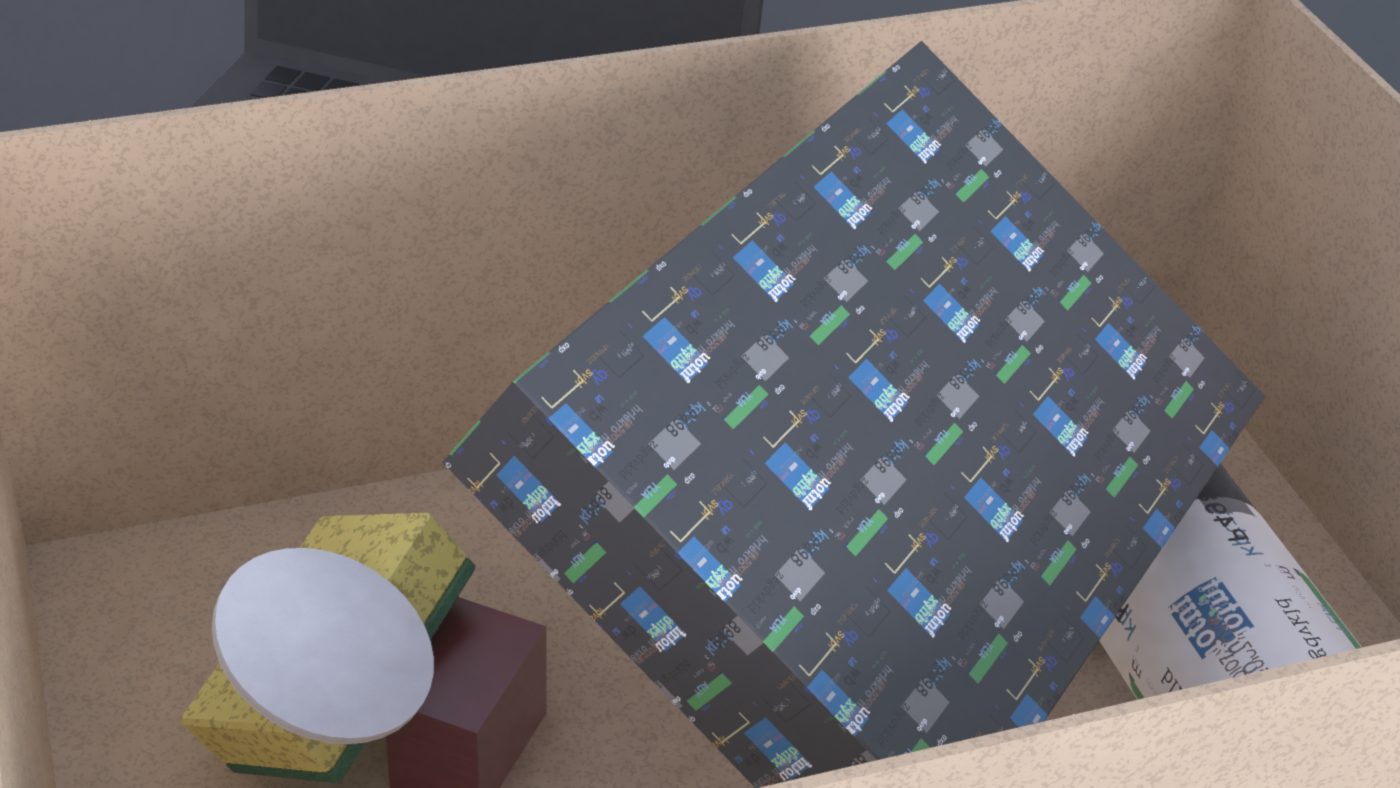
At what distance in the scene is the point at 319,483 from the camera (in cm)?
99.4

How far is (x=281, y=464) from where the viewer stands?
97.9 centimetres

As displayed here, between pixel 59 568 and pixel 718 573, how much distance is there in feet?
1.33

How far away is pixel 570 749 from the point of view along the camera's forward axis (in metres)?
0.88

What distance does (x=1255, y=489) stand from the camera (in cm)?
103.0

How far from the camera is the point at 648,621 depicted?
0.69 meters

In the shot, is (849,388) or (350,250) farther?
(350,250)

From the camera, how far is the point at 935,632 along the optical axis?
70.9 centimetres

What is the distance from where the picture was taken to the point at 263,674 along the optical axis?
0.76 metres

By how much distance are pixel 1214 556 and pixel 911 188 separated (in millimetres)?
201

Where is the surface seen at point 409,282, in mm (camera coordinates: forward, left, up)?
(937, 130, 50)

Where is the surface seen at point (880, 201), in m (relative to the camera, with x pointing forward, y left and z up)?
(0.807, -0.069, 0.074)

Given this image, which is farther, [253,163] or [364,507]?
[364,507]

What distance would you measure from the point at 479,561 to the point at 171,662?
0.475ft

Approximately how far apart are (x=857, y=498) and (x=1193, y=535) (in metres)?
0.22

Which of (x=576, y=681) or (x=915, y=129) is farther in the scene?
(x=576, y=681)

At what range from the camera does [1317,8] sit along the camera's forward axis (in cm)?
141.2
